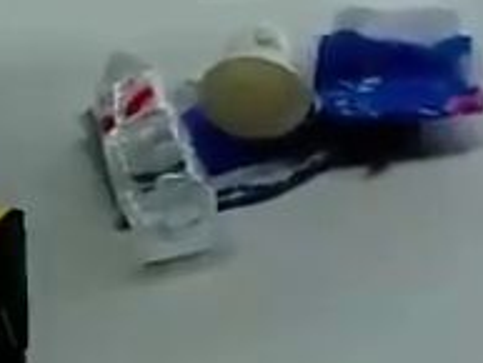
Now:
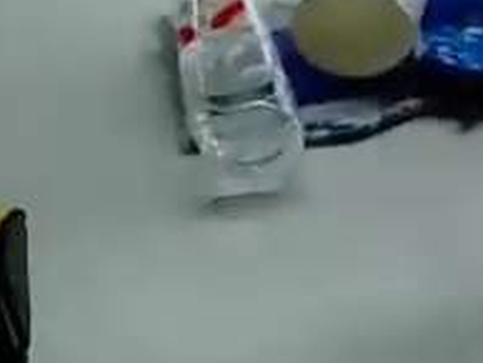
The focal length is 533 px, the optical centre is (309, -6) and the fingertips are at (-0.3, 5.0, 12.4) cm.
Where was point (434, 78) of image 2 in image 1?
[340, 128]
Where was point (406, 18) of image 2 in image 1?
[299, 82]
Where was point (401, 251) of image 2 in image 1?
[320, 288]
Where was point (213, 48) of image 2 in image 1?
[130, 133]
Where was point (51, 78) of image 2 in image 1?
out of view
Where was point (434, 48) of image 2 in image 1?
[332, 103]
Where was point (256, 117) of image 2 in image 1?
[176, 189]
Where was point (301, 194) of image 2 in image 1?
[226, 251]
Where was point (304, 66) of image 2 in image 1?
[219, 135]
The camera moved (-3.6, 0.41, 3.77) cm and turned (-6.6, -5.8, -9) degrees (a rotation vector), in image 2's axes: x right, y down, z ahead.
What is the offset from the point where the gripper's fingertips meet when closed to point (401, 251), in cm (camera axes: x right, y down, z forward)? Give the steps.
Same point in image 1: (320, 288)
Lens distortion: too large to triangulate
Estimated depth: about 24.2 cm
Right of the camera: about 4.6 cm
Down from the camera: about 12.9 cm
Offset = (right, down, depth) - fingertips = (4.6, 12.9, 24.2) - (-0.3, 5.0, 12.4) = (4.9, 7.9, 11.8) cm
Would closing now pinch that exact spot? no
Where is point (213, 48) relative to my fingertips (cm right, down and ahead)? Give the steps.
Same point in image 1: (130, 133)
Lens distortion: too large to triangulate
Estimated depth: about 28.2 cm
Right of the camera = (x - centre x) * depth / focal length = (213 - 309) * 28.2 / 533 = -5.1 cm
Down from the camera = (y - centre y) * depth / focal length = (48 - (-6)) * 28.2 / 533 = 2.9 cm
Offset = (right, down, depth) - fingertips = (-5.1, 2.9, 28.2) - (-0.3, 5.0, 12.4) = (-4.8, -2.1, 15.8) cm
Would closing now pinch that exact spot? no
